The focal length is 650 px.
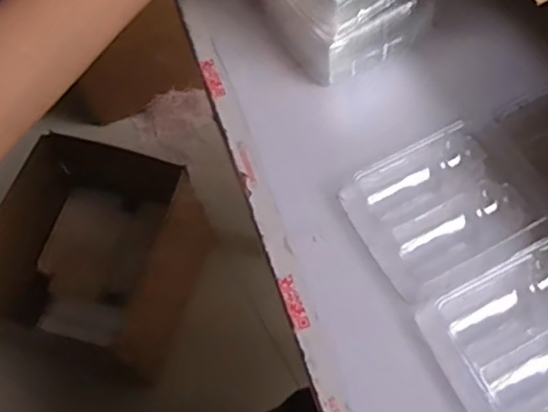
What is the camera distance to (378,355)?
1.248 ft

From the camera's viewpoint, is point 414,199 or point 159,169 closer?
point 414,199

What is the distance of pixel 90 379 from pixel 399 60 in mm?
828

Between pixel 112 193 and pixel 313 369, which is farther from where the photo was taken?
pixel 112 193

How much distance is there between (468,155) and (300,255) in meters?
0.128

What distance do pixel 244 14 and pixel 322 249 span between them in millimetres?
207

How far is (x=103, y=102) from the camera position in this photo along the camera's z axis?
1.443 meters

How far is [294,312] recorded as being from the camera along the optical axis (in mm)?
393

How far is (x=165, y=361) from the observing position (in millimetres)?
1112

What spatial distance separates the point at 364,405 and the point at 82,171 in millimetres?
941

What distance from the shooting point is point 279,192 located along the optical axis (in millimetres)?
432

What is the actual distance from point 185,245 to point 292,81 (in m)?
0.708

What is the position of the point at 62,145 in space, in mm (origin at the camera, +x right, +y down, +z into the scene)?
(-368, -108, 1162)

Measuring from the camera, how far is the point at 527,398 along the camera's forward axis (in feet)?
1.166

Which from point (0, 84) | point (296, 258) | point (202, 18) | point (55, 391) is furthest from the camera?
point (55, 391)

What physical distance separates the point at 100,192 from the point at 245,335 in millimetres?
385

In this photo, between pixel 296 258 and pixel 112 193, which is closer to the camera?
pixel 296 258

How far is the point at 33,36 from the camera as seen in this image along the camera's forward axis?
0.375 metres

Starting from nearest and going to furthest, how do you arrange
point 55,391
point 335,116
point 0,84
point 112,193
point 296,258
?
point 0,84
point 296,258
point 335,116
point 55,391
point 112,193

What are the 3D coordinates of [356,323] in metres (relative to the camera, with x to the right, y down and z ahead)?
(0.049, 0.069, 0.389)

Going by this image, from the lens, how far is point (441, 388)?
37.0 centimetres

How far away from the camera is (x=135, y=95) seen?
4.792 feet

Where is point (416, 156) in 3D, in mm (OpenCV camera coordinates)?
(93, -32, 420)
